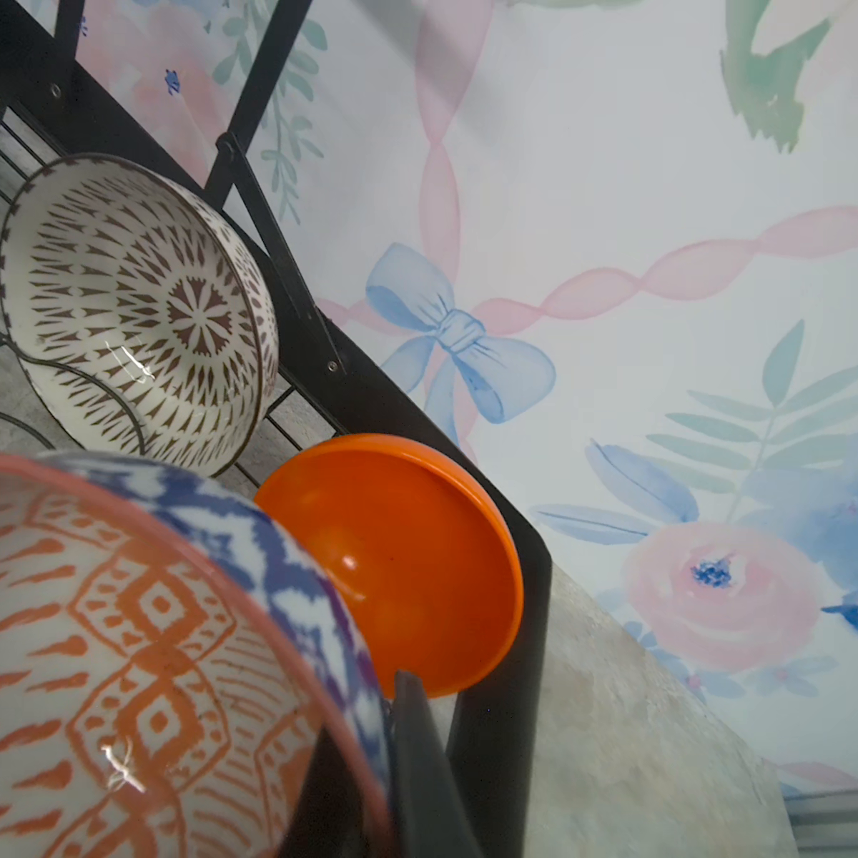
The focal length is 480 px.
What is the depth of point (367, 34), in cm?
26.8
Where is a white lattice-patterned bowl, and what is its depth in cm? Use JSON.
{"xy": [136, 299], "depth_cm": 20.7}
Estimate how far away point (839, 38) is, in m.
0.209
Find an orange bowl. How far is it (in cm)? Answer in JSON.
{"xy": [390, 513], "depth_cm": 20.0}
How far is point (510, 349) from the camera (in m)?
0.327
